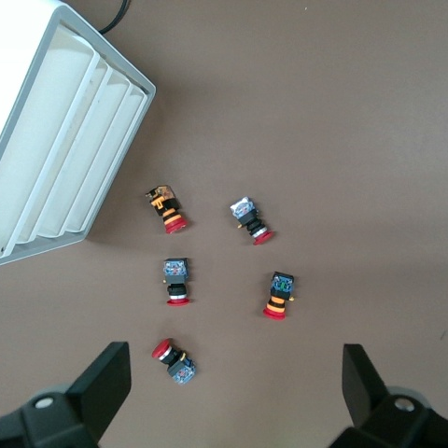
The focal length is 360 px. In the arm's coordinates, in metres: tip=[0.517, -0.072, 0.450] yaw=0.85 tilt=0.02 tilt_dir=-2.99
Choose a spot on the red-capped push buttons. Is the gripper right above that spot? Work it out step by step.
Red-capped push buttons: at (274, 296)
Going straight down, the gripper lands at: (256, 243)
Gap right in the picture: about 0.029 m
Gap up in the picture: about -0.085 m
Picture right, in the arm's axes = (cos(yaw), sin(yaw)) = (cos(0.85), sin(0.85)) = (0.660, 0.751)
Picture up, in the arm's axes = (-sin(yaw), cos(yaw)) = (-0.751, 0.660)
Move = gap right * picture right + gap up * picture up = 0.029 * (0.660, 0.751) + (-0.085) * (-0.751, 0.660) = (0.083, -0.034) m
Target = tip + move = (0.517, -0.072) + (0.083, -0.034) = (0.600, -0.106) m
Length of the move = sqrt(0.083^2 + (-0.034)^2) = 0.090 m
Lined up (within 0.02 m)? 0.090 >= 0.02, so no
